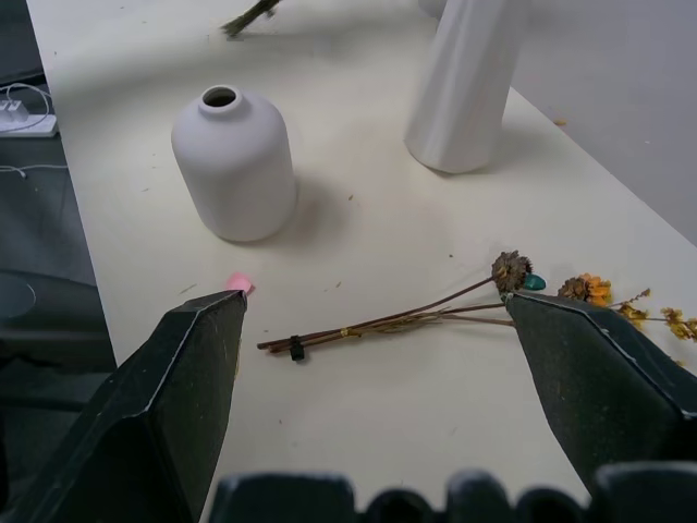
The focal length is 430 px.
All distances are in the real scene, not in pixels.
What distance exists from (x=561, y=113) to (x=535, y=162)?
7.6 centimetres

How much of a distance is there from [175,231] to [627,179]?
0.36 meters

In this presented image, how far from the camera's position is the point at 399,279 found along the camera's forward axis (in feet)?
0.97

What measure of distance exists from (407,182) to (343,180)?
5.1 centimetres

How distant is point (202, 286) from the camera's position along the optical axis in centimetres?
28.8

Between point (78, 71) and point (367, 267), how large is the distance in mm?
350

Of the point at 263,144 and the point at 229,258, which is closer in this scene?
the point at 263,144

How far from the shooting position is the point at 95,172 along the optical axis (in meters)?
0.34

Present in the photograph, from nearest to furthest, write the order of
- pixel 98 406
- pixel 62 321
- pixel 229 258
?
pixel 98 406
pixel 229 258
pixel 62 321

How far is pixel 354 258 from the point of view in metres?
0.30

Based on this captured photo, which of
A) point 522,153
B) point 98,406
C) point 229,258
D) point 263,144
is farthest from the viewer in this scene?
point 522,153

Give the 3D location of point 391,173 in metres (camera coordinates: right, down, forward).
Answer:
(0.039, -0.070, 0.351)

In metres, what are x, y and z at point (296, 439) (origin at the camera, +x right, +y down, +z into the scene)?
(-0.026, 0.099, 0.236)

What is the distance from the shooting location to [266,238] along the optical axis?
312 millimetres

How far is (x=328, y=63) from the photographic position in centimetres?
42.8

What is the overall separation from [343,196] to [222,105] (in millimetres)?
117

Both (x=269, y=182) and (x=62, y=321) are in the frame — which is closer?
(x=269, y=182)

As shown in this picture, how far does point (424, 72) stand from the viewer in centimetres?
30.4

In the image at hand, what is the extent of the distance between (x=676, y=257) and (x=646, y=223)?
3.4 cm

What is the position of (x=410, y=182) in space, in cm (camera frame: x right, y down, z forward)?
(5.3, -6.2, 34.6)

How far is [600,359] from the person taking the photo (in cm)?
7.0

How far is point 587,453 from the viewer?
0.07m
